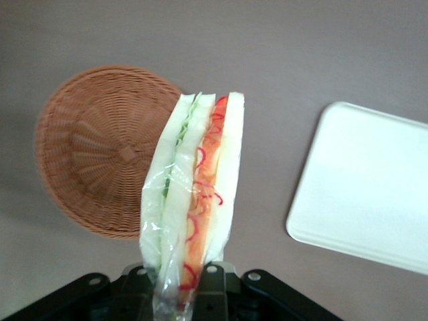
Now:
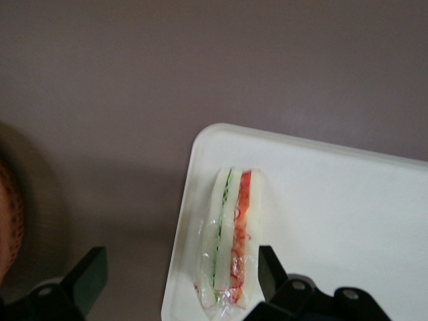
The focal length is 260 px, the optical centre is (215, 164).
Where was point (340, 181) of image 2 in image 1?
[416, 145]
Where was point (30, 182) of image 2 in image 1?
hidden
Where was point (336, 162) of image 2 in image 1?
[415, 133]
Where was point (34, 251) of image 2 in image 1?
hidden
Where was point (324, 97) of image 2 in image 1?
[416, 89]
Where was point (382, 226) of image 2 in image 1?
out of view
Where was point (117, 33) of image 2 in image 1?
[278, 29]
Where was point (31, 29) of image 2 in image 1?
[213, 19]
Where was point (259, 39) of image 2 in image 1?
[379, 44]
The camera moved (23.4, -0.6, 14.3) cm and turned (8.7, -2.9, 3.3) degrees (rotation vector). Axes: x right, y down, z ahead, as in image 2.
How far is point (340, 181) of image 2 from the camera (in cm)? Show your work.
Match in image 1: (416, 145)
Lens distortion: small
Corrected for the turn = (416, 145) rotated by (-8.7, 2.9, -3.3) degrees = (437, 172)
Disparity in x = 437 - 340 = 97 px
Pixels from centre = 437 - 215 = 222 px
Depth = (focal length * move right - pixels from centre * move ahead) / disparity = (260 * 23.4 - 222 * 14.3) / 97 = (6084 - 3174.6) / 97 = 2909.4 / 97 = 30.0 cm
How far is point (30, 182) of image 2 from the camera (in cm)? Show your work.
Match in image 1: hidden, so can't triangulate
Estimated depth: about 32.7 cm
